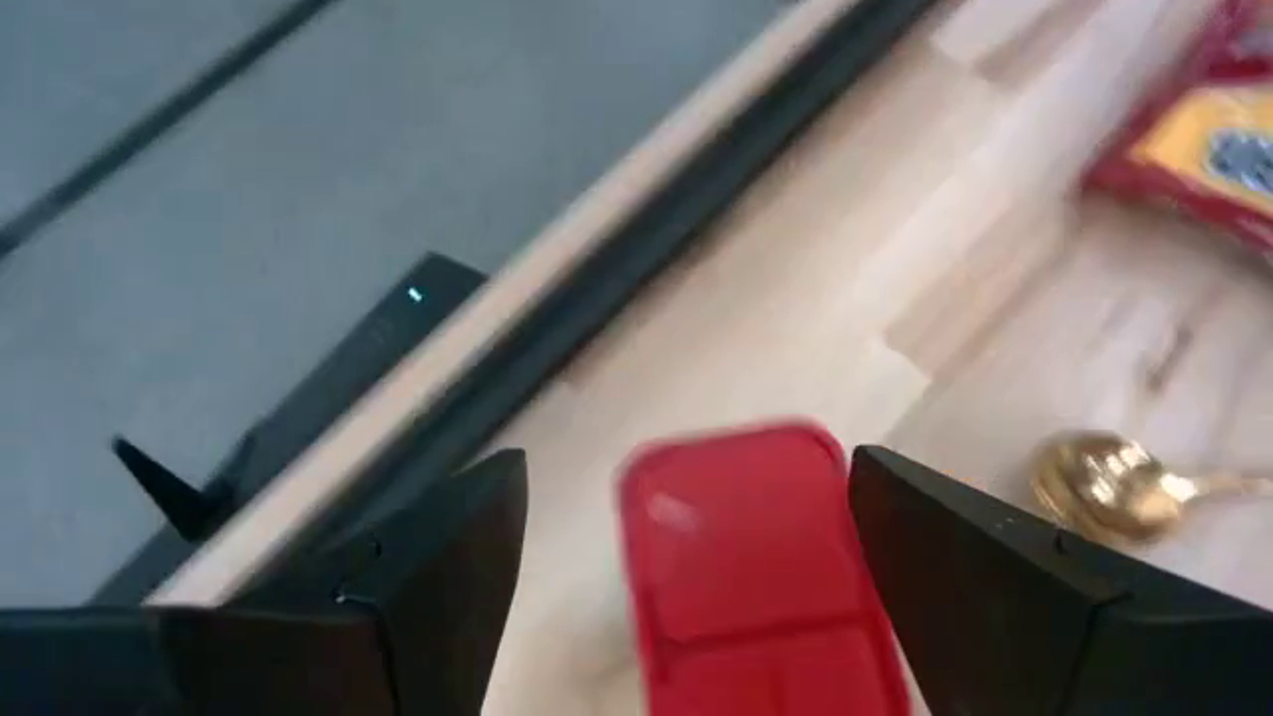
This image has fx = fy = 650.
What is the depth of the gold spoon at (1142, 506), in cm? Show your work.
True span ≈ 2.6 cm
Endpoints: (1133, 542), (1157, 457)
Span in the image = √((1157 − 1133)² + (542 − 457)²) = 88 px
Distance = focal length × true span / span in the image = 650 × 2.6 / 88 = 19.2 cm
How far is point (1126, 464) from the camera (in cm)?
18.4
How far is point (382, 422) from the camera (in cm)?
21.4
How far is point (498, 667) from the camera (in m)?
0.20
